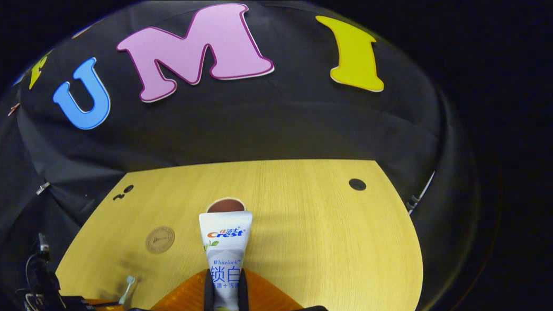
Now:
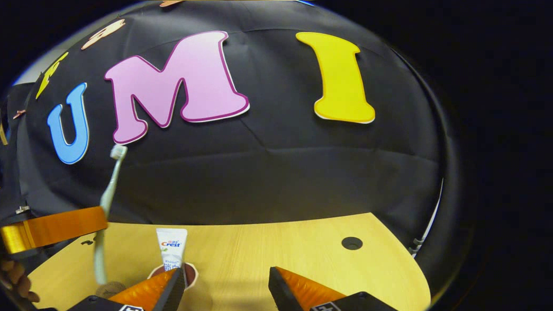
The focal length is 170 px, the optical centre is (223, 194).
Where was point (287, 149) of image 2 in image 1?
[305, 103]
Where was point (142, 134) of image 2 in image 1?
[171, 91]
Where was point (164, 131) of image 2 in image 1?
[194, 88]
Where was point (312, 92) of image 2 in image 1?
[329, 62]
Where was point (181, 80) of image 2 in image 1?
[207, 45]
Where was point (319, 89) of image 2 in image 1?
[336, 60]
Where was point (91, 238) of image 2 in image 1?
[122, 190]
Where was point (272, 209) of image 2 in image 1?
[291, 150]
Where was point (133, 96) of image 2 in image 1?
[156, 60]
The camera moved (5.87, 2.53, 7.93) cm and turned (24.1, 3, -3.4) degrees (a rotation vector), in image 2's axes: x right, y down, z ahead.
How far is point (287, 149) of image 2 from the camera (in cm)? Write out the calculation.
Match in image 1: (305, 103)
Lens distortion: too large to triangulate
Depth by eye ≈ 34.5 cm
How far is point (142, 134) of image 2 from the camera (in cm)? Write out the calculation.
Match in image 1: (171, 91)
Lens distortion: too large to triangulate
Depth by eye ≈ 36.1 cm
